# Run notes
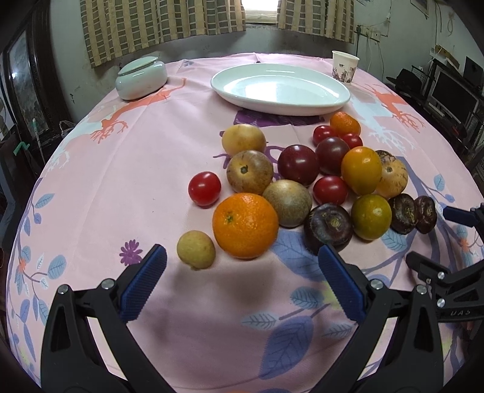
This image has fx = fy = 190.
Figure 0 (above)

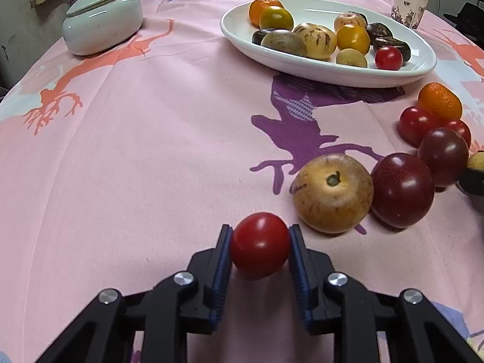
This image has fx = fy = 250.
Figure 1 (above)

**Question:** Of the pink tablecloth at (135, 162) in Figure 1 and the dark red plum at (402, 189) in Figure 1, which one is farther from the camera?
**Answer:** pink tablecloth

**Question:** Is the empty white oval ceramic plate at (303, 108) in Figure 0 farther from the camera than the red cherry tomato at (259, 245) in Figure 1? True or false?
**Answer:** True

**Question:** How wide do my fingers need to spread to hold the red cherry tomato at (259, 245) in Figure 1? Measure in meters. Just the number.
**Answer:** 0.028

